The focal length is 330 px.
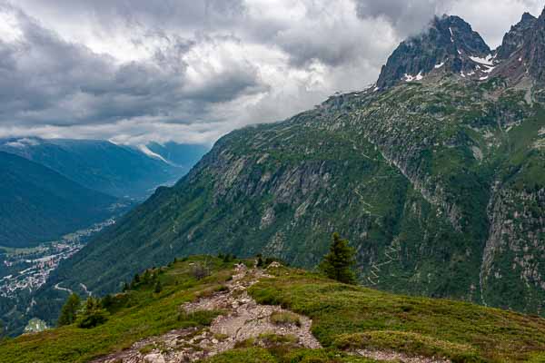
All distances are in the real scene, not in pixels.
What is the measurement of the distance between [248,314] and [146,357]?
1388 cm

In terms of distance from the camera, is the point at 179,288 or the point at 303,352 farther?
the point at 179,288

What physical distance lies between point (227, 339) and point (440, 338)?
20.8 meters

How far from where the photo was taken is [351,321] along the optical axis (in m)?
34.2

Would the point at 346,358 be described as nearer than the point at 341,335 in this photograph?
Yes

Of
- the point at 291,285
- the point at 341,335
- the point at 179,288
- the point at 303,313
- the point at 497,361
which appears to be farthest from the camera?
the point at 179,288

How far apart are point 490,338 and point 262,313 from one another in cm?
2388

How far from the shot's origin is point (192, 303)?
50.3m

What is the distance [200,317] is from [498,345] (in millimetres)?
31879

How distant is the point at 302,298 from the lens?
4238cm

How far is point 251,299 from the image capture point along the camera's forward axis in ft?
157

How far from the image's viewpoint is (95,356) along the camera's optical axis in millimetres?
34719

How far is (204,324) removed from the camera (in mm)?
40125

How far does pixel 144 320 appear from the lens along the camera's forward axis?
4453cm

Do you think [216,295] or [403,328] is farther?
[216,295]

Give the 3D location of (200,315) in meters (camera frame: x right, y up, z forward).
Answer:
(-9.30, -17.26, 42.44)

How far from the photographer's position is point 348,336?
30016 millimetres

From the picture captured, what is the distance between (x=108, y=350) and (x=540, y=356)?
40742 millimetres

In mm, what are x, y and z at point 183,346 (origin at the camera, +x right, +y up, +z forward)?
(-8928, -16451, 32875)

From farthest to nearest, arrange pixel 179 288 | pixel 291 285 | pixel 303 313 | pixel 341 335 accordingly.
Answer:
pixel 179 288
pixel 291 285
pixel 303 313
pixel 341 335

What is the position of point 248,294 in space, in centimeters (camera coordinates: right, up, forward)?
(-366, -1721, 5012)

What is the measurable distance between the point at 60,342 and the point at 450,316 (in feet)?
150

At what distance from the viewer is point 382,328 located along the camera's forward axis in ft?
108
